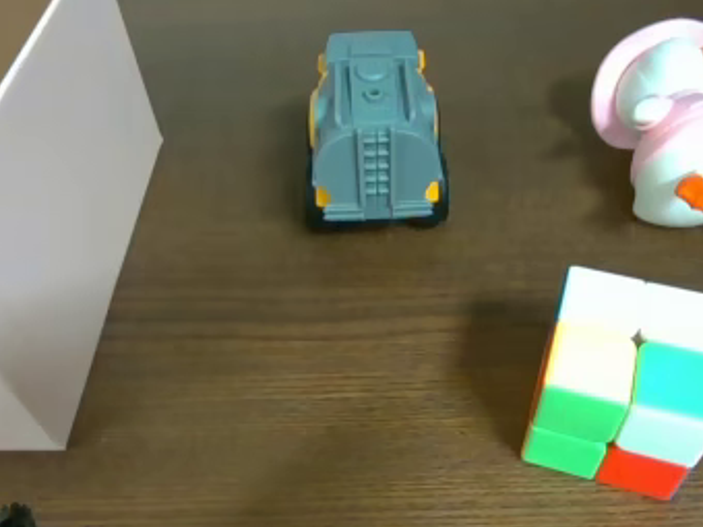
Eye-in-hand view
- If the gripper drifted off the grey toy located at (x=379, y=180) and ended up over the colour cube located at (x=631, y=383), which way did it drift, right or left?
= right
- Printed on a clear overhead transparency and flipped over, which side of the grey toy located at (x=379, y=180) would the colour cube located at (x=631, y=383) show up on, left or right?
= left
